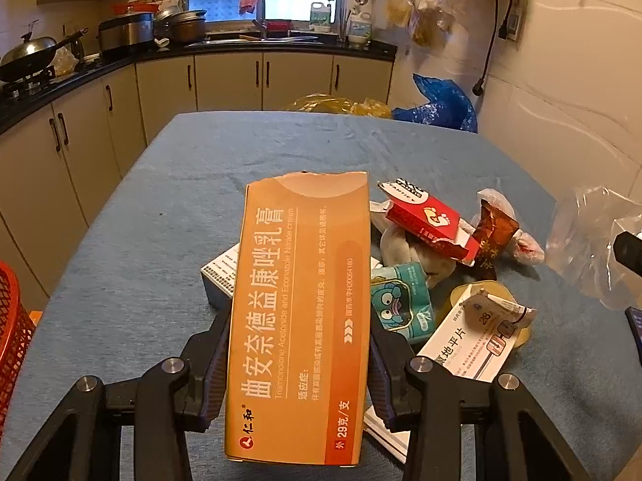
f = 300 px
To fit around the long orange medicine box at pixel (299, 314), the fingers should spread 1.8 inches.
As the crow flies, the blue-covered table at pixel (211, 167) to the teal tissue pack at pixel (399, 302) is 11.4 inches.
A straight line from the white pill box at pixel (466, 351) to the red carton at pixel (429, 228) would be 3.6 inches long.
